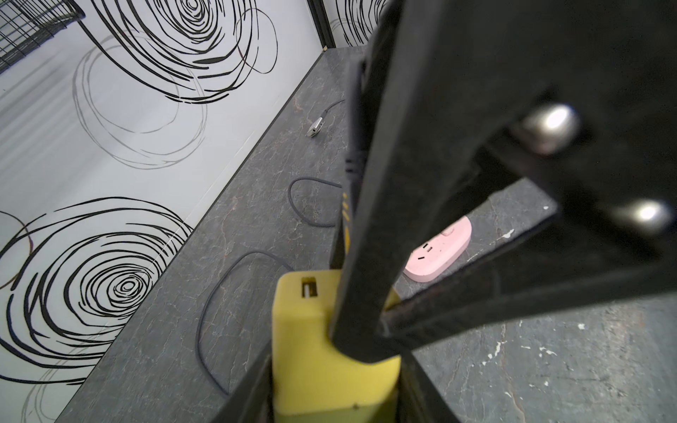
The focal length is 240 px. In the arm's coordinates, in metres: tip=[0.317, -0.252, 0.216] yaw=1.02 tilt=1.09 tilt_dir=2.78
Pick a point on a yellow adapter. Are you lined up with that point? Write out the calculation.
Yellow adapter: at (328, 388)
Where the gripper would land if lowered vertically: (336, 347)
Offset right in the picture ≈ 0.004 m
Offset up in the picture ≈ -0.013 m
Picture right, in the arm's axes = (cos(yaw), sin(yaw)) = (cos(1.02), sin(1.02)) = (0.523, 0.852)
Picture up, in the arm's axes = (-sin(yaw), cos(yaw)) = (-0.852, 0.523)
Move = offset right · picture right + offset up · picture up = 0.004 · (0.523, 0.852) + (-0.013) · (-0.852, 0.523) = (0.013, -0.003) m
Target = tip + move = (0.317, -0.252) + (0.013, -0.003) = (0.330, -0.255) m
Length of the move = √(0.013² + (-0.003)²) = 0.013 m
Lined up (within 0.02 m)? 0.013 < 0.02, so yes
